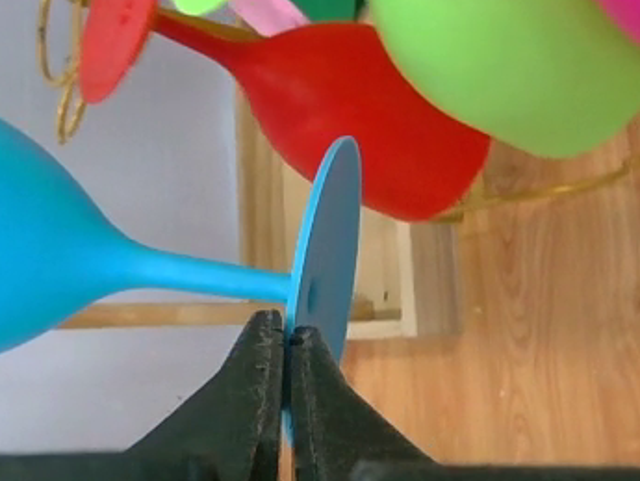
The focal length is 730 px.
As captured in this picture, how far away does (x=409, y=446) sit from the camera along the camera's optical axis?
0.085 meters

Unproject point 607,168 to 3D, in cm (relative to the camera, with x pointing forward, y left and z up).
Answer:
(48.4, -18.9, 4.8)

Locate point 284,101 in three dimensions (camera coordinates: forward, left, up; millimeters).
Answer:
(299, 15, 57)

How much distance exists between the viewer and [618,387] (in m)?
0.471

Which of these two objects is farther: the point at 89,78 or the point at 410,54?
the point at 89,78

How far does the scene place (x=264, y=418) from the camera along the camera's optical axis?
0.093 meters

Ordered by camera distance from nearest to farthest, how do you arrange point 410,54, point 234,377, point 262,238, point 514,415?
1. point 234,377
2. point 410,54
3. point 514,415
4. point 262,238

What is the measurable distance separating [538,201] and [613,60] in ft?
0.919

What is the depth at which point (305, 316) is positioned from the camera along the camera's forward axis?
14.6 cm

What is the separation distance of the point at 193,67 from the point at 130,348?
1.088 ft

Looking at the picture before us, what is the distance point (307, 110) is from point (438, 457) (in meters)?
0.378

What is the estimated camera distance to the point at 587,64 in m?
0.248

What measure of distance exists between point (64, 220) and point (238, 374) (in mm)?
84

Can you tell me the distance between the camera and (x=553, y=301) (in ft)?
1.674

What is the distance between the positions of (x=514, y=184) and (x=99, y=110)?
443mm

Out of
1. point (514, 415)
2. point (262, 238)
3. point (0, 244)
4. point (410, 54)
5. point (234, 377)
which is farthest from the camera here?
point (262, 238)

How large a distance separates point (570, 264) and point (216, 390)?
0.441 m

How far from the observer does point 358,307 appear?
2.106 ft

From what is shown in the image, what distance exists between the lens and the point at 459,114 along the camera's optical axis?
0.269 metres

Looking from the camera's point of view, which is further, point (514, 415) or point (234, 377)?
point (514, 415)

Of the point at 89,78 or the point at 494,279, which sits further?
the point at 494,279

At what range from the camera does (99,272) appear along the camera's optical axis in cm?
17.5

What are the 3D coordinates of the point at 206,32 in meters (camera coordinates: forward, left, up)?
(0.286, 0.045, 0.082)
